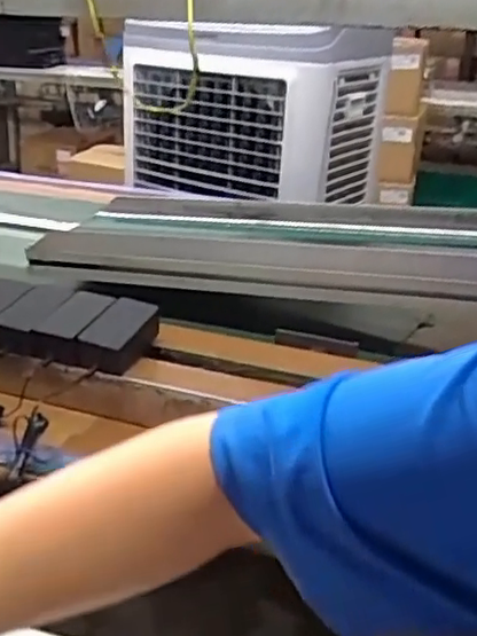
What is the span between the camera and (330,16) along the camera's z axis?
2.283ft

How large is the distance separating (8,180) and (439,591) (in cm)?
140.7

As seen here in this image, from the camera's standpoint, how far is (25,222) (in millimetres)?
1306

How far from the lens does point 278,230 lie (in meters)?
1.060

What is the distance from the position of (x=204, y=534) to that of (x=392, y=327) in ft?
2.049

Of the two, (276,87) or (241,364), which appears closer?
(241,364)

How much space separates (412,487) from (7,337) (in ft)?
1.688

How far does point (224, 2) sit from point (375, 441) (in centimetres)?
51.8

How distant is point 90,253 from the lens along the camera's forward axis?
3.159 feet

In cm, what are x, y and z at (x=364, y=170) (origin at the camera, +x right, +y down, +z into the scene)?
(28.5, -33.8, 166.5)

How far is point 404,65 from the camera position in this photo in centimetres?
218.2

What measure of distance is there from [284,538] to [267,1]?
0.533 m

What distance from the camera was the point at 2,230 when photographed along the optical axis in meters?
1.281

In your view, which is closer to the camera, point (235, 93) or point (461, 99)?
point (235, 93)

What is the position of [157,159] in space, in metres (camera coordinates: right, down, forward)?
(-0.195, -0.381, 1.720)

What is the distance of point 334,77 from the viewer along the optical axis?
1.426 m

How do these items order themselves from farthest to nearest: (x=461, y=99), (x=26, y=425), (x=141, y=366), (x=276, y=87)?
1. (x=461, y=99)
2. (x=276, y=87)
3. (x=141, y=366)
4. (x=26, y=425)

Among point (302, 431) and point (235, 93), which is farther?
point (235, 93)

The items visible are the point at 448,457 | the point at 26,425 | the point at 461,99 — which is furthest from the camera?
the point at 461,99

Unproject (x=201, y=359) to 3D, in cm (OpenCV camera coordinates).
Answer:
(-4.0, 4.4, 77.2)

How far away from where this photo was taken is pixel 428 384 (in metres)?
0.339

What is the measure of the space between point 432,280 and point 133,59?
1.078 metres

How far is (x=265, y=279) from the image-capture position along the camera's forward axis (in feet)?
2.905
